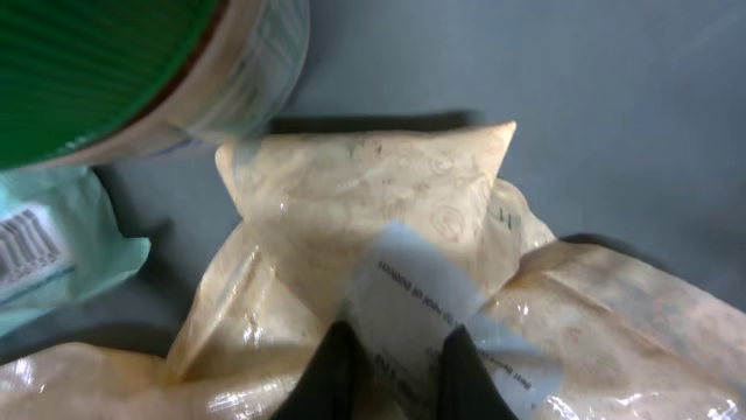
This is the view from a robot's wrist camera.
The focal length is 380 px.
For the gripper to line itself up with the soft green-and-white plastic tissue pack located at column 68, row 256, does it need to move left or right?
left

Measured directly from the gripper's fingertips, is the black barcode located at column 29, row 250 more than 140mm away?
no

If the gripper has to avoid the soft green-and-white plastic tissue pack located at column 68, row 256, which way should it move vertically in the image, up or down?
down

